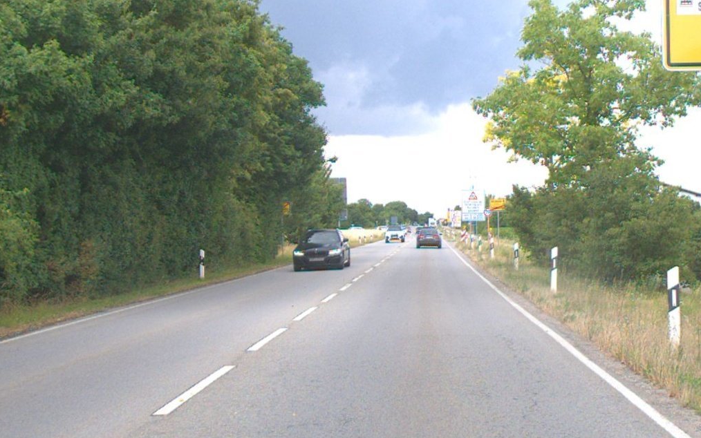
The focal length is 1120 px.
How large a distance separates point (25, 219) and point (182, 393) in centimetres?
1281

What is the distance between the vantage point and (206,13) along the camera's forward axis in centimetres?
3177

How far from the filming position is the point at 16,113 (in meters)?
20.9

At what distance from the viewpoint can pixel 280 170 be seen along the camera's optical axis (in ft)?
159

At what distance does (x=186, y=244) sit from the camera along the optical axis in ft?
113

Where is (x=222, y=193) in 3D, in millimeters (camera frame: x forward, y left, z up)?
(40512, 4569, 889)

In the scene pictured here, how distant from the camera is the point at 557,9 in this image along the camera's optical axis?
27.8 metres

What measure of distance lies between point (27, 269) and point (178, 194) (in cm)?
1158

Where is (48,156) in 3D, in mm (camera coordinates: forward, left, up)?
(23879, 6287, 1247)

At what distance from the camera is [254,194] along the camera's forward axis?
4736 cm

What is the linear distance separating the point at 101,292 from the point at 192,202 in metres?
7.90

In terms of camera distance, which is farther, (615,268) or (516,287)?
(516,287)

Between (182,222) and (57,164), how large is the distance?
10.9 meters

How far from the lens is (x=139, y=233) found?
2930cm

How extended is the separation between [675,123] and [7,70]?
16344 millimetres

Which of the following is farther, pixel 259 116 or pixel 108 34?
pixel 259 116

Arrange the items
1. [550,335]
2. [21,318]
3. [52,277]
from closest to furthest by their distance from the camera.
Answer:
[550,335] → [21,318] → [52,277]

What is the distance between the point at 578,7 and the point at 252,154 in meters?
15.8

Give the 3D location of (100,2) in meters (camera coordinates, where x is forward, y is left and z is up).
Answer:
(24.64, 5.37, 4.47)

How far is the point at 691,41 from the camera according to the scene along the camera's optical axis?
17172 millimetres

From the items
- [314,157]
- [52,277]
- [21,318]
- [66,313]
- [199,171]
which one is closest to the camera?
[21,318]

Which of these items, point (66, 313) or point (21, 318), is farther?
point (66, 313)

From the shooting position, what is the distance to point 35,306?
23.3 metres
